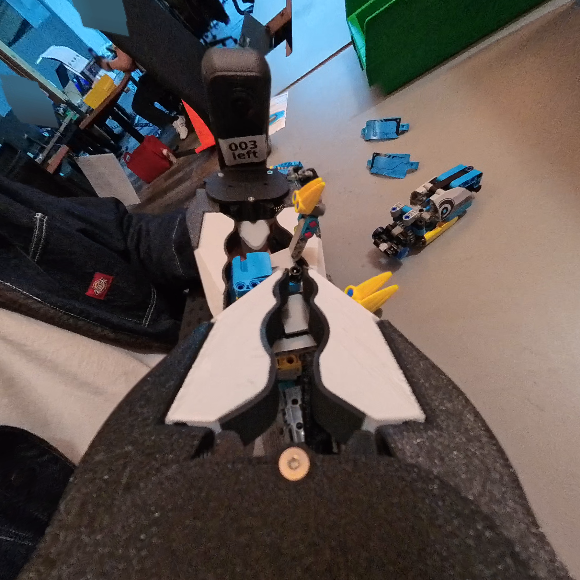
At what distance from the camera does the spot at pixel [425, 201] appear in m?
0.260 metres.
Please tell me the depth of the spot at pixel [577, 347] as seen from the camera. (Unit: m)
0.177 metres.
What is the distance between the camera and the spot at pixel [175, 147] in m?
3.190 metres.
